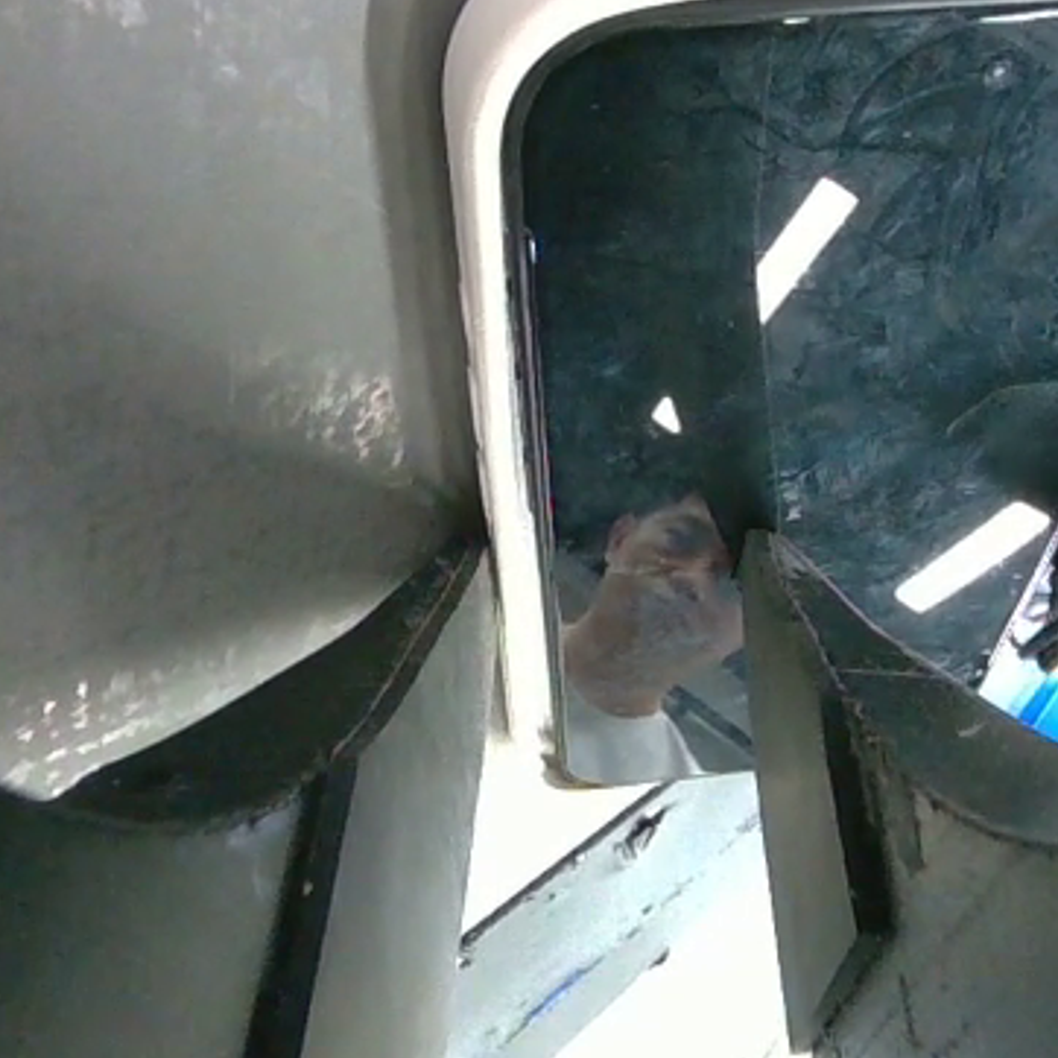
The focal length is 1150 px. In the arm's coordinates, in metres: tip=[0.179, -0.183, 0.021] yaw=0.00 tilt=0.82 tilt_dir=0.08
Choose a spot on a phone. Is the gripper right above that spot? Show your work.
Phone: pixel (840, 188)
Where the gripper would land: (612, 563)
Gap right in the image ≈ 0.016 m
Gap up in the image ≈ 0.057 m
Image right, in the arm's axes = (cos(yaw), sin(yaw)) = (cos(0.00), sin(0.00)) = (1.000, 0.000)
Image up, in the arm's axes = (-sin(yaw), cos(yaw)) = (0.000, 1.000)
Move = gap right · image right + gap up · image up = 0.016 · (1.000, 0.000) + 0.057 · (0.000, 1.000) = (0.016, 0.057) m
Goal = tip + move = (0.179, -0.183) + (0.016, 0.057) = (0.195, -0.126) m
Length of the move = √(0.016² + 0.057²) = 0.059 m
Lined up (within 0.02 m)? 0.059 ≥ 0.02, so no
